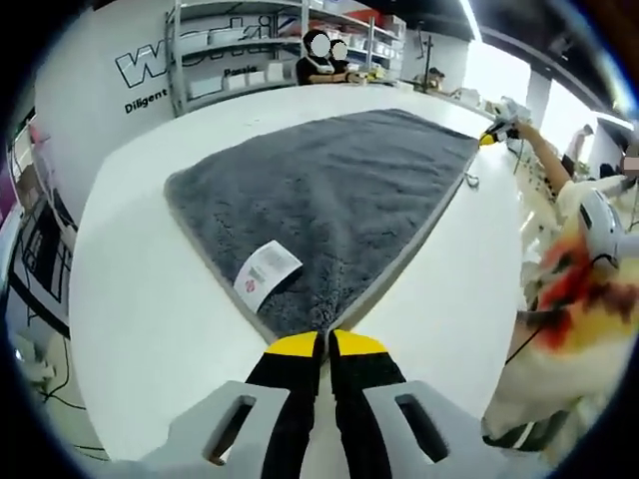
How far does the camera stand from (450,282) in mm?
155

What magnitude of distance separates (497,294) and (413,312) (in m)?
0.10

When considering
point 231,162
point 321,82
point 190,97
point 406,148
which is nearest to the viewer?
point 231,162

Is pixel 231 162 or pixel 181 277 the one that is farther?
pixel 231 162

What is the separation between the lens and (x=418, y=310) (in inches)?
5.46

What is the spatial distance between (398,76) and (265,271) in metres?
5.00

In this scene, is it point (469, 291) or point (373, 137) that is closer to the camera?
point (469, 291)

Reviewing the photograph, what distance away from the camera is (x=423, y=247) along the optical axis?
18.0 cm

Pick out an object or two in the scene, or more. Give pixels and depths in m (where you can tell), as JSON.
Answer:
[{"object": "patterned shirt", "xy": [564, 299]}, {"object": "white label", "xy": [266, 272], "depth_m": 0.147}, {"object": "white table", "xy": [150, 319], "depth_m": 0.120}, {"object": "grey towel", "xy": [339, 190], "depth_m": 0.226}]

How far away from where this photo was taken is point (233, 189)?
0.22m

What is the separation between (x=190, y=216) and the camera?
0.638ft

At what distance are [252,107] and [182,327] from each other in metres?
0.70

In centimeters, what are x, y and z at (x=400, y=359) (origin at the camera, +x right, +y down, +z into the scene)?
(5.0, 7.8, 11.5)

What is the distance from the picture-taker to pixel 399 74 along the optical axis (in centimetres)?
332.3

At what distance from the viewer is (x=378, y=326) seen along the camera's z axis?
0.13 m

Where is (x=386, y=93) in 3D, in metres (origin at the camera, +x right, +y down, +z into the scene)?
(0.361, -0.835, 0.959)

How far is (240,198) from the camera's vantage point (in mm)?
211

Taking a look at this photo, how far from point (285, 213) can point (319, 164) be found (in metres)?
0.10
